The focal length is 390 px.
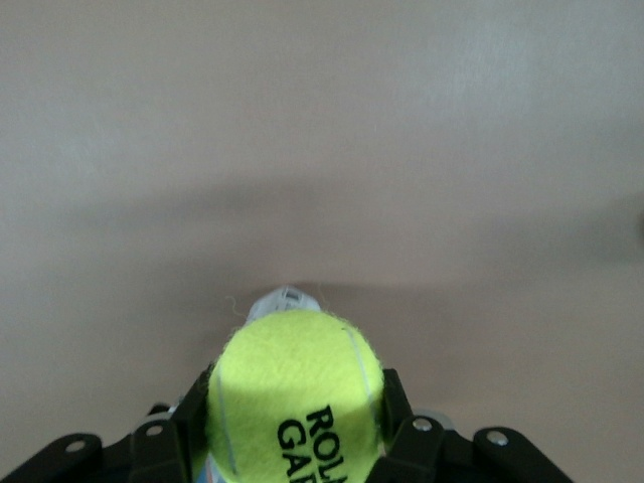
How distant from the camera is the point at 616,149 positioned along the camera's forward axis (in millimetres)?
336

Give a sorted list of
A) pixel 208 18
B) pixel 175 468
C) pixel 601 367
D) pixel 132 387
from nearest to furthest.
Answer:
pixel 175 468
pixel 208 18
pixel 601 367
pixel 132 387

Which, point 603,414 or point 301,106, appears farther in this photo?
point 603,414

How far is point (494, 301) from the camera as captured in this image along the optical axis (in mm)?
382

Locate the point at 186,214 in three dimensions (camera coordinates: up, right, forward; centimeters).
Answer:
(2.8, -13.5, 38.2)

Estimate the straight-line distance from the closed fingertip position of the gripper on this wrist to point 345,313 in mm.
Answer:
236

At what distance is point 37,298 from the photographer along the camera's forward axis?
0.416 m

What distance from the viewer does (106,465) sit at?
0.104 meters

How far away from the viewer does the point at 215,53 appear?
1.117 feet

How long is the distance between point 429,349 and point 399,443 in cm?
31.5

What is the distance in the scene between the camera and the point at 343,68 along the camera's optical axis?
1.103 ft

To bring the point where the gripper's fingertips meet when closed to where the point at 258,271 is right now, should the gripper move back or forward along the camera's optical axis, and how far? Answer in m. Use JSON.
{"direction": "forward", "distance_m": 0.228}

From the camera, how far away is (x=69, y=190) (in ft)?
1.256

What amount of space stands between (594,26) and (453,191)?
169 mm

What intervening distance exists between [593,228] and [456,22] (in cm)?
22.2

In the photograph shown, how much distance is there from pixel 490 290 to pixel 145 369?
37.8cm

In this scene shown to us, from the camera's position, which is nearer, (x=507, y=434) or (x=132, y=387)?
(x=507, y=434)

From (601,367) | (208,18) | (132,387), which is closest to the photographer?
(208,18)

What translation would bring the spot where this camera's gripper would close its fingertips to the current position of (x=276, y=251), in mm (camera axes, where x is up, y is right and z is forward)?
(52, -36, 221)

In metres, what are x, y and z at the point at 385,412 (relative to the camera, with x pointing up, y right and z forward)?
(-0.056, 0.021, 0.129)

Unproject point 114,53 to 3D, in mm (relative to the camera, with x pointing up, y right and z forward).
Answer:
(170, -189, 347)

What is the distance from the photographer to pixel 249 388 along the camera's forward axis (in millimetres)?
118

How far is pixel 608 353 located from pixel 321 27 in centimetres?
41.6

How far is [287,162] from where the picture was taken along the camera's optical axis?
1.186 feet

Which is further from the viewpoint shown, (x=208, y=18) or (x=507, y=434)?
(x=208, y=18)

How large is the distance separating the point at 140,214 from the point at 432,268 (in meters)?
0.292

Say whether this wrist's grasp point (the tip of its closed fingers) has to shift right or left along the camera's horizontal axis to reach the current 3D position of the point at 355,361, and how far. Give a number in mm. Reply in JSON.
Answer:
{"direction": "right", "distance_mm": 21}
